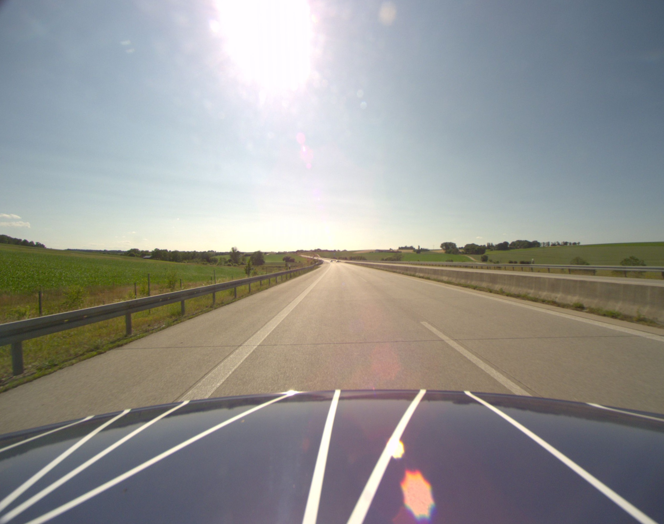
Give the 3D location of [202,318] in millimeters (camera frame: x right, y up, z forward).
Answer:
(-4051, -1772, 7989)

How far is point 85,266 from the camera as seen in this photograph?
60.5 metres

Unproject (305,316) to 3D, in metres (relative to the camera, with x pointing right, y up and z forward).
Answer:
(-0.80, -1.67, 7.79)

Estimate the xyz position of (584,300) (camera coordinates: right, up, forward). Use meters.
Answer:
(6.88, -1.06, 6.68)

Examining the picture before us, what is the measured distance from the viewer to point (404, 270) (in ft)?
84.4

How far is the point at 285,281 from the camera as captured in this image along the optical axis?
20.8 m

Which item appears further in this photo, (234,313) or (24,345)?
(234,313)

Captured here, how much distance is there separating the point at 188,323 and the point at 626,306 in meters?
11.1

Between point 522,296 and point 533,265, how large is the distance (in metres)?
20.3

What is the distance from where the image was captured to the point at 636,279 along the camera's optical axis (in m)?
15.8

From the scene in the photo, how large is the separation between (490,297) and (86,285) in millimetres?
47635

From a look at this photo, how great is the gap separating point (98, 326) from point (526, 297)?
12041 mm

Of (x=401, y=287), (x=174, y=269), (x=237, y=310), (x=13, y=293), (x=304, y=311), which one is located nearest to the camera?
(x=304, y=311)

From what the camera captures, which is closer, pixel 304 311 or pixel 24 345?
pixel 24 345

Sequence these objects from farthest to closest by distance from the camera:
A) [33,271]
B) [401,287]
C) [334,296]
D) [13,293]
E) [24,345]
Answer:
[33,271], [13,293], [401,287], [334,296], [24,345]

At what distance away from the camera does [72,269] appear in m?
52.9

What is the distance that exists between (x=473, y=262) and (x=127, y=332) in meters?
39.5

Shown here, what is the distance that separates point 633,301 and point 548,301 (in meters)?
2.23

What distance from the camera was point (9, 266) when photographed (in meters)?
43.9

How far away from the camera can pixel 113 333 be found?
21.6 ft

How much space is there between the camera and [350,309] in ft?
27.9

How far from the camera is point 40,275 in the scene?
3919cm
